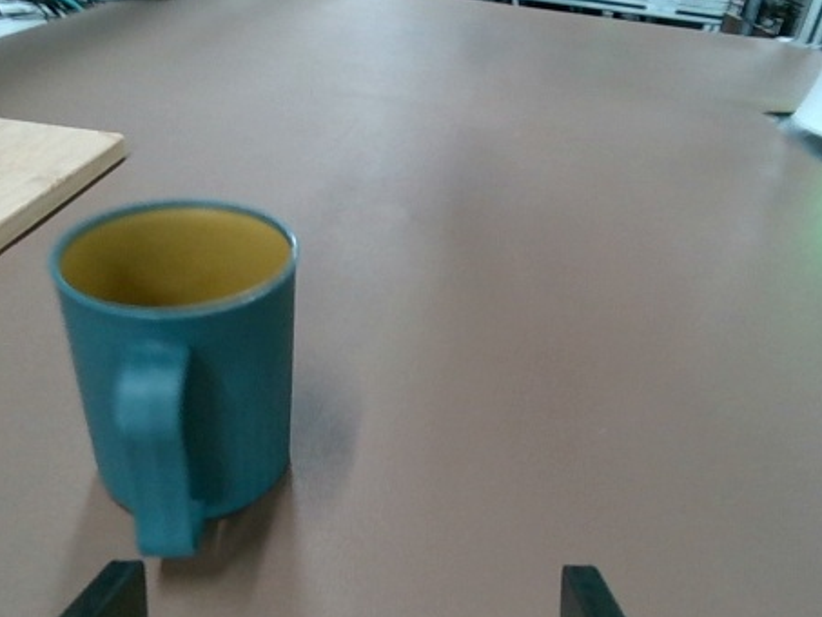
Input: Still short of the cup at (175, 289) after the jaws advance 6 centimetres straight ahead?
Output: Yes.
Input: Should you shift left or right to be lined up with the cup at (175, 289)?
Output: Left.
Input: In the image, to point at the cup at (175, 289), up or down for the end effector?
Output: Up.
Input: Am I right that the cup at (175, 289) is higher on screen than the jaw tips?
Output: Yes.
